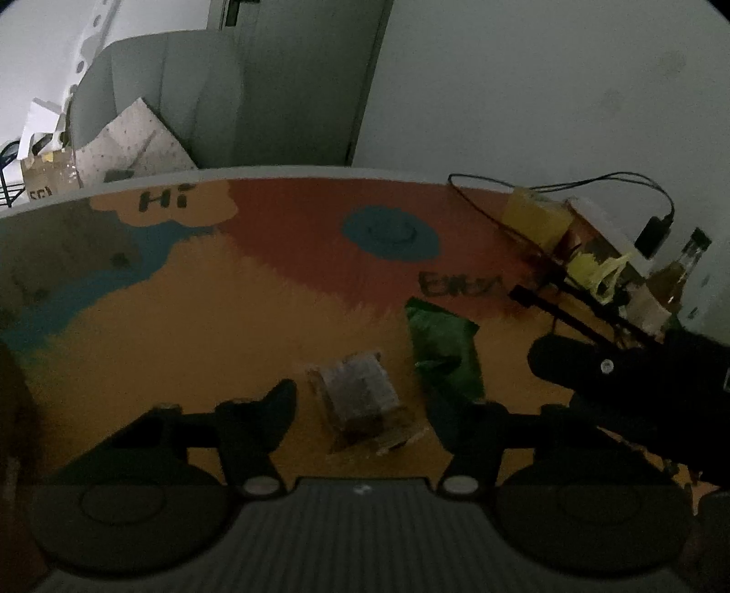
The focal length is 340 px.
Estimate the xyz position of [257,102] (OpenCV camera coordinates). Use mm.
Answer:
(-514, -1000, 1400)

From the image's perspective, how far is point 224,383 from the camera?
0.164 m

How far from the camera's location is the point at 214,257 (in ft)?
0.748

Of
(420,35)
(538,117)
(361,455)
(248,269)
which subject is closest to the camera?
(361,455)

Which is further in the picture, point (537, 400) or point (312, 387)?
point (537, 400)

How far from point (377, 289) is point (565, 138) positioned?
2.370 ft

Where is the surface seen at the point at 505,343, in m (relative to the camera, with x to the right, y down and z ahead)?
(0.104, 0.027, 0.231)

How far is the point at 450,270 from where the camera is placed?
0.278 metres

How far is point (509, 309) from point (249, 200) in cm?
24.7

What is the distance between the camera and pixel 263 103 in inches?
55.84

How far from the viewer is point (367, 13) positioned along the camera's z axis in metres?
1.197

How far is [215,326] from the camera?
0.616ft

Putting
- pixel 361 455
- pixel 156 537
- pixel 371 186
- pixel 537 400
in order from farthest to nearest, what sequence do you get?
pixel 371 186 > pixel 537 400 > pixel 361 455 > pixel 156 537

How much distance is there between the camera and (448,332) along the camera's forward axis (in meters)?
0.181

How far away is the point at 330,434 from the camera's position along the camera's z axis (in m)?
0.159

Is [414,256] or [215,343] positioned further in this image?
[414,256]

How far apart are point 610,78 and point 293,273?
0.790 metres

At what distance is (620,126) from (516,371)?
66.6 centimetres

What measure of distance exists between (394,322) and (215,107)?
2.426 ft

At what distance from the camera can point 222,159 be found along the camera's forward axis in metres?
0.698

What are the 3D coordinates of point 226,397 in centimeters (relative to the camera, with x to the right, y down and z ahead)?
(-6.9, 4.7, 15.9)

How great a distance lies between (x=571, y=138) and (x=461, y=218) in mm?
549

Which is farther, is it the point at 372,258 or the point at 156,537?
the point at 372,258
